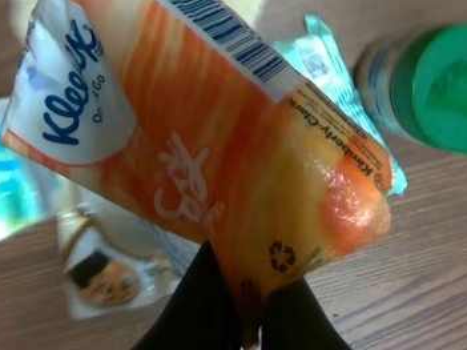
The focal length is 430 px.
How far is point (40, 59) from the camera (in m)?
0.08
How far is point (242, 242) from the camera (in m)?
0.07
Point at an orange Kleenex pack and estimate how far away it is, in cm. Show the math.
Position in the image: (164, 109)
Edge pixels: (35, 11), (364, 244)
Size in the image = √((364 - 35)² + (244 - 11)²) = 403 px
Physical size ≈ 7.4 cm
Depth = focal length · physical size / size in the image = 430 · 7.4 / 403 = 7.9 cm
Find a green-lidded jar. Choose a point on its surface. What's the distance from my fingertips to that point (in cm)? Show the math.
Where the fingertips would meet: pixel (237, 264), depth ≈ 9.5 cm
Green-lidded jar: pixel (447, 83), depth ≈ 20.6 cm
Ahead = object depth - fingertip depth = 20.6 - 9.5 = 11.1 cm
Right of the fingertips ≈ 10.0 cm
Down from the fingertips ≈ -4.7 cm
Distance = √(ahead² + right² + down²) = √(11.1² + 10.0² + (-4.7)²) = 15.7 cm
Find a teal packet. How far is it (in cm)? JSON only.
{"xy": [1, 184], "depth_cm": 24.6}
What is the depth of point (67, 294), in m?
0.29
